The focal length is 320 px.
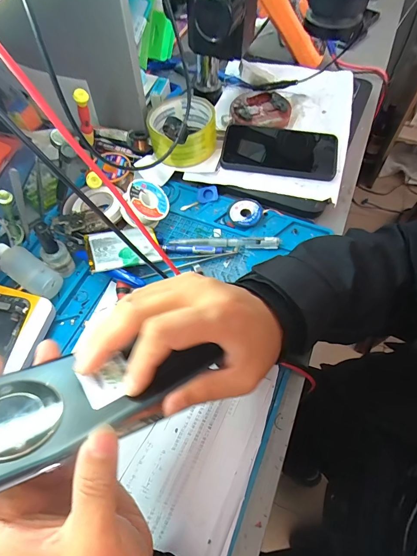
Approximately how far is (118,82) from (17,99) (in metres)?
0.19

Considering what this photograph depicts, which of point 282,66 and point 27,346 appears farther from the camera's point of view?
point 282,66

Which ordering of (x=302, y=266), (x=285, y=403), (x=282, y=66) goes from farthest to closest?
1. (x=282, y=66)
2. (x=285, y=403)
3. (x=302, y=266)

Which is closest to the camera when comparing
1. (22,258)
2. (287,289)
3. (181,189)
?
(287,289)

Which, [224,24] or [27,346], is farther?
[224,24]

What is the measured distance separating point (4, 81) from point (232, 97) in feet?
1.11

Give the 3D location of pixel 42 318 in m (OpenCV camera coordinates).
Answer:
(-0.176, 0.044, 0.338)

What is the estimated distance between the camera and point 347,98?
0.53 m

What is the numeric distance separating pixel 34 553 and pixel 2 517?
25 mm

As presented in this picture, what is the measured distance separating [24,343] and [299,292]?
27.2cm

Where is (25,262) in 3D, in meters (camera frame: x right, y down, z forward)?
(-0.205, -0.016, 0.360)

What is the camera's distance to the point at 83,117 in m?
0.39

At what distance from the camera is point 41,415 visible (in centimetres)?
17.8

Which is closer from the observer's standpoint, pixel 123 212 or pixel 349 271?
pixel 349 271

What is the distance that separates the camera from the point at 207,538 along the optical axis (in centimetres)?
25.1

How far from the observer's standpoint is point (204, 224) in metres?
0.43

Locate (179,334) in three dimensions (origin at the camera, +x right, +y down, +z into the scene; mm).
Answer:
(-17, 33, 183)

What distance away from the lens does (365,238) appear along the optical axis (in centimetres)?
34.0

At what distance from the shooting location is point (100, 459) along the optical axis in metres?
0.16

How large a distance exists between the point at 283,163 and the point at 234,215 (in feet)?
0.80

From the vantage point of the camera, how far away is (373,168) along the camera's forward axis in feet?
5.29

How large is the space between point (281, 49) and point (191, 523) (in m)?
0.78

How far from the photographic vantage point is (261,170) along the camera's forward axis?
0.45 metres
